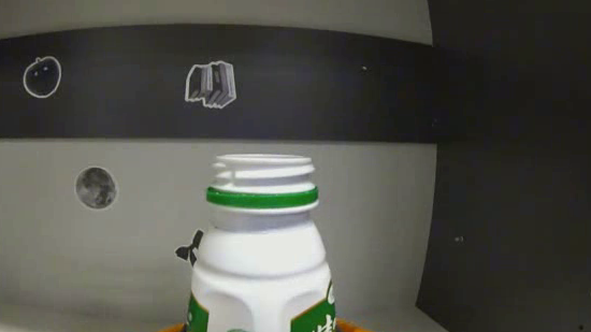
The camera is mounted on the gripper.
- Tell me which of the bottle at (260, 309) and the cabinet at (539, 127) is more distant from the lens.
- the cabinet
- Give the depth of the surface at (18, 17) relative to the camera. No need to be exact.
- approximately 218 mm
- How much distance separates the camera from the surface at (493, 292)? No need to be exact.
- approximately 228 mm
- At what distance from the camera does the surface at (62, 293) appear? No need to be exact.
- approximately 255 mm
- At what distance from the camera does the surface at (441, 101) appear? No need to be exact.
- approximately 313 mm
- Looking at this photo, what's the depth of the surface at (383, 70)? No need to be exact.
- approximately 303 mm
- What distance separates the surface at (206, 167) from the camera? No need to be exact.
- approximately 279 mm
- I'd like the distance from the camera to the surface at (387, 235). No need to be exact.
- approximately 317 mm
